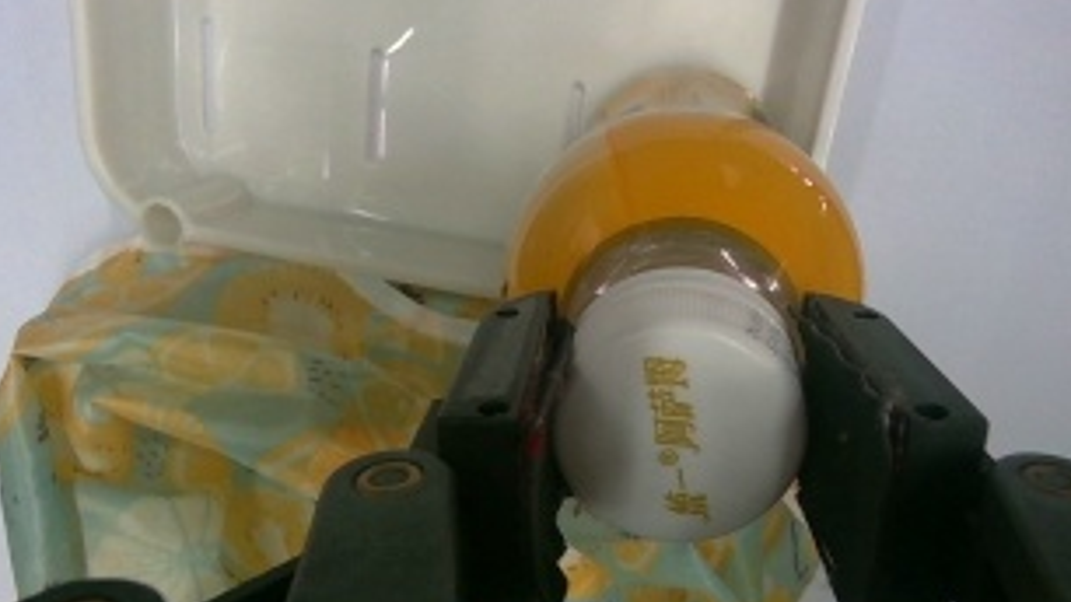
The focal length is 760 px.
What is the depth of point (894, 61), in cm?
22.3
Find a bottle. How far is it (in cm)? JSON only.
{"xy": [684, 236], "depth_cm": 12.1}
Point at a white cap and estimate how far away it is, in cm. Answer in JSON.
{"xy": [677, 428], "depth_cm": 9.2}
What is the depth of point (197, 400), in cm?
15.9
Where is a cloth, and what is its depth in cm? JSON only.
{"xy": [215, 372], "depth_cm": 16.1}
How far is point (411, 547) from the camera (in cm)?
6.4
